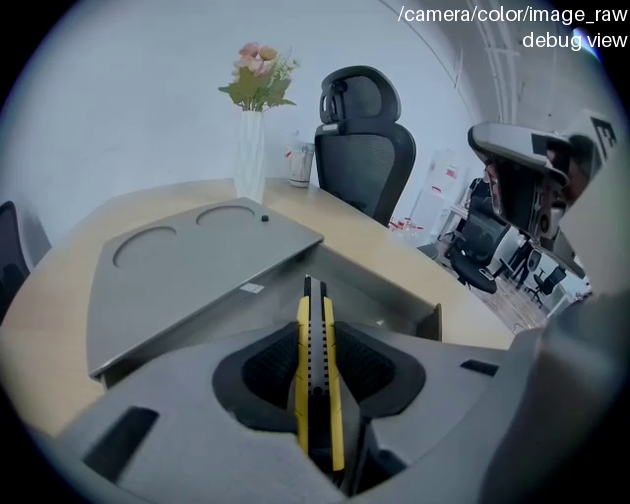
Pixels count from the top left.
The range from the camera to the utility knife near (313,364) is 7.9 cm.
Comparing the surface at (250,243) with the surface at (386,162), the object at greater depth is the surface at (386,162).
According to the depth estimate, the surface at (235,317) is 12.5 cm from the camera.
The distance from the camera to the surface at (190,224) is 15.9 cm.
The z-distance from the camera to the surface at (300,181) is 55.6 cm.
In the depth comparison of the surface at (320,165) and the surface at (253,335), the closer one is the surface at (253,335).
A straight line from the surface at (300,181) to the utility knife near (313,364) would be 58.8 cm long.
